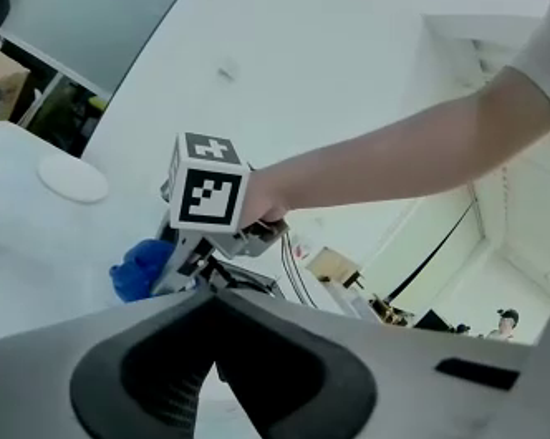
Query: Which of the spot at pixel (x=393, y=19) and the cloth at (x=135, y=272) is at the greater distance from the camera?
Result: the spot at pixel (x=393, y=19)
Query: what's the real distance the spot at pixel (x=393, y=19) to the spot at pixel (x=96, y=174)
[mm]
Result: about 1741 mm
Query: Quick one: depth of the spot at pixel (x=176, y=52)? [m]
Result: about 0.847 m
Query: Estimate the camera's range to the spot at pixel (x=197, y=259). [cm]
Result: about 26.6 cm
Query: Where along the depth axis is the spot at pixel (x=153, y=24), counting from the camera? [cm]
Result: about 96.0 cm
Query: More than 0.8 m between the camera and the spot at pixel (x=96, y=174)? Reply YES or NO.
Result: NO
